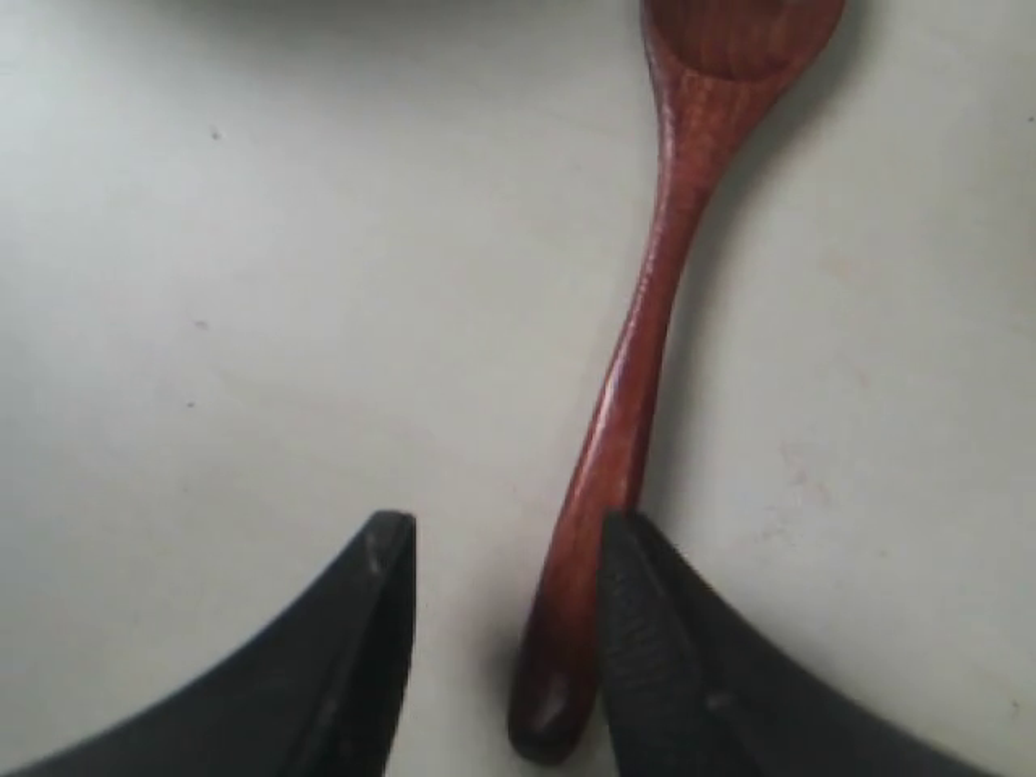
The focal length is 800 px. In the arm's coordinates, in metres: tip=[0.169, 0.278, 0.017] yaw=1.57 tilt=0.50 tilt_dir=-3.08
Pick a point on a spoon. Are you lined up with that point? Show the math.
Spoon: at (724, 57)
Spot straight below the gripper: (513, 550)
Offset right in the image: about 0.039 m
Offset up in the image: about 0.095 m
Image right, in the arm's axes = (cos(yaw), sin(yaw)) = (cos(1.57), sin(1.57)) = (0.001, 1.000)
Image up, in the arm's axes = (-sin(yaw), cos(yaw)) = (-1.000, 0.001)
Move = offset right * image right + offset up * image up = 0.039 * (0.001, 1.000) + 0.095 * (-1.000, 0.001) = (-0.095, 0.039) m
Target = tip + move = (0.169, 0.278) + (-0.095, 0.039) = (0.074, 0.317) m
Length of the move = sqrt((-0.095)^2 + 0.039^2) = 0.103 m
Lined up (within 0.02 m)? 0.103 >= 0.02, so no
